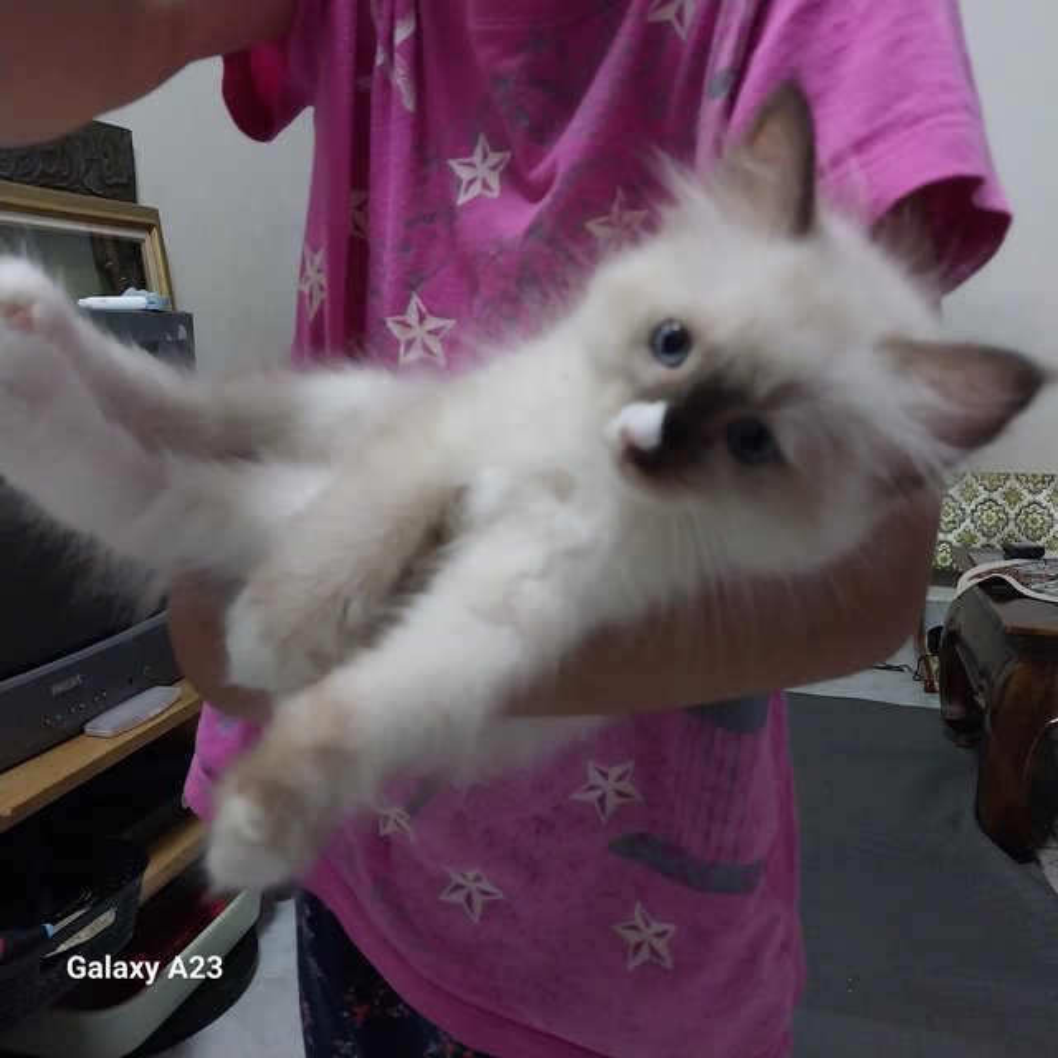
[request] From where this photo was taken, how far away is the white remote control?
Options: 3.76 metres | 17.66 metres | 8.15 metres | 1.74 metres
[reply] 1.74 metres
